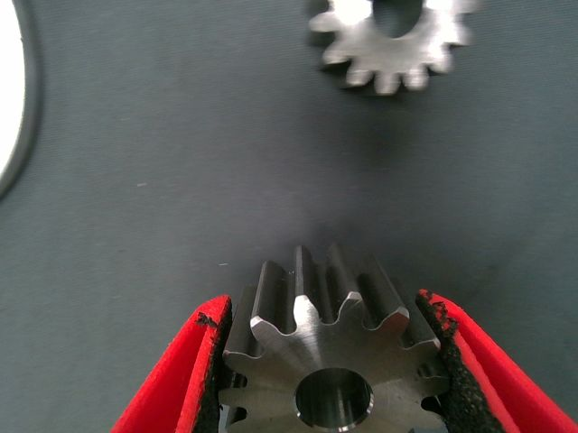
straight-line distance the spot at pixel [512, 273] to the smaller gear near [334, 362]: 0.100 m.
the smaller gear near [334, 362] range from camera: 0.072 m.
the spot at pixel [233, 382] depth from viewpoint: 0.074 m.
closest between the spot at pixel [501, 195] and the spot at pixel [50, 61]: The spot at pixel [50, 61].
